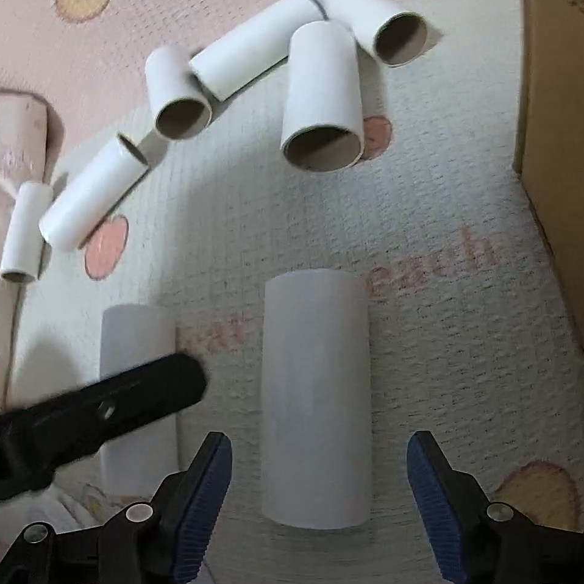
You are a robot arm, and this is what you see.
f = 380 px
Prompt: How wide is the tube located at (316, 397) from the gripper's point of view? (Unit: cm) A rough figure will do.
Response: 4 cm.

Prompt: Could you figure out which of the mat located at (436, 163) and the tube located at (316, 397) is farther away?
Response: The mat.

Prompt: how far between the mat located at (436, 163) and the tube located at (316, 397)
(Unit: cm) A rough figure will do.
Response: 13 cm.

